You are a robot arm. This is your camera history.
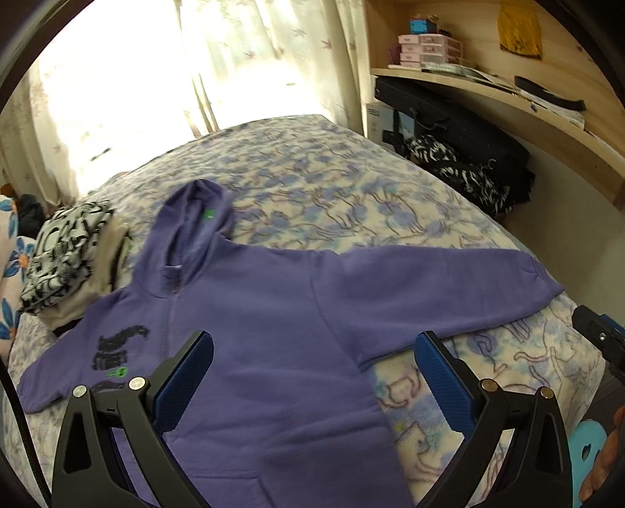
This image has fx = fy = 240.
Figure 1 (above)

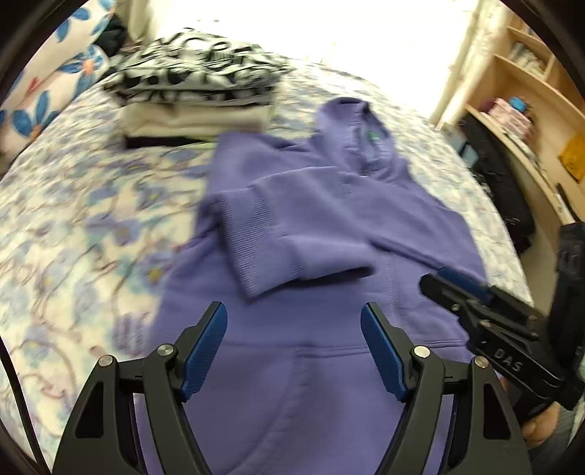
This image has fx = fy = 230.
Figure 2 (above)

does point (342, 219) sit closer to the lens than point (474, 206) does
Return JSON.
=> {"result": true}
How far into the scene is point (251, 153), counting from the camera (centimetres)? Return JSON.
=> {"result_cm": 26.9}
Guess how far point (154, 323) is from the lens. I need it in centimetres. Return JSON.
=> {"result_cm": 15.7}
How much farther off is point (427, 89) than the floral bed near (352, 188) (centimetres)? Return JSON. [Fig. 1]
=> {"result_cm": 23.0}
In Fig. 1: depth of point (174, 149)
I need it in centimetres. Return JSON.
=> {"result_cm": 101.0}
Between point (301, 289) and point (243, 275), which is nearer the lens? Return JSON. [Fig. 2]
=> {"result": "point (243, 275)"}
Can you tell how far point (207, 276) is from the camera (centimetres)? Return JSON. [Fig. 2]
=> {"result_cm": 19.3}
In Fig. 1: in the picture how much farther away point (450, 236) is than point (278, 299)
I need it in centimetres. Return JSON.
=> {"result_cm": 5.6}
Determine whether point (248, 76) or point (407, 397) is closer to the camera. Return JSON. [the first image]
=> {"result": "point (407, 397)"}
